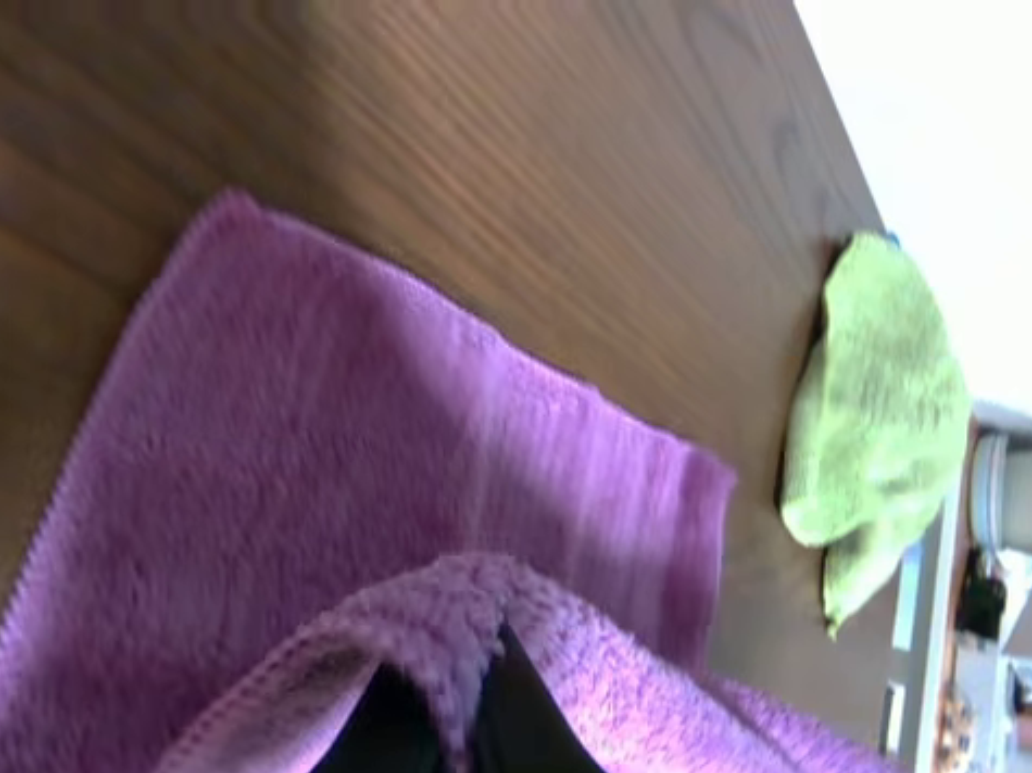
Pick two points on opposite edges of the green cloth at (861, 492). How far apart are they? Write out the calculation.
True size ≈ 27.1 cm
Opposite edges: (826, 618), (921, 277)
Apparent size = sqrt((921 - 826)^2 + (618 - 277)^2) = 354 px
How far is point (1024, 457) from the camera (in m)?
1.06
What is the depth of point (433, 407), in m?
0.22
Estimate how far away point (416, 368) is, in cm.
20.9
